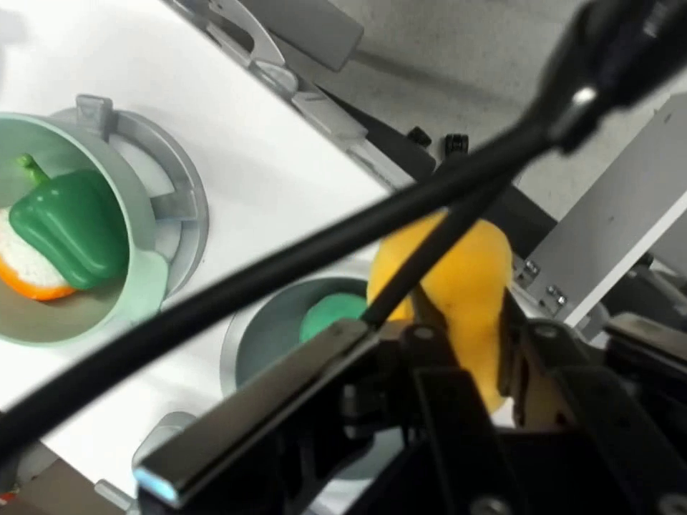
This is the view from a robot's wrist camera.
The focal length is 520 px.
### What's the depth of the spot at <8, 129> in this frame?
around 26.2cm

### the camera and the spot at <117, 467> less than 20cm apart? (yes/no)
no

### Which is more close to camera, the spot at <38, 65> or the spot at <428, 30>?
the spot at <38, 65>

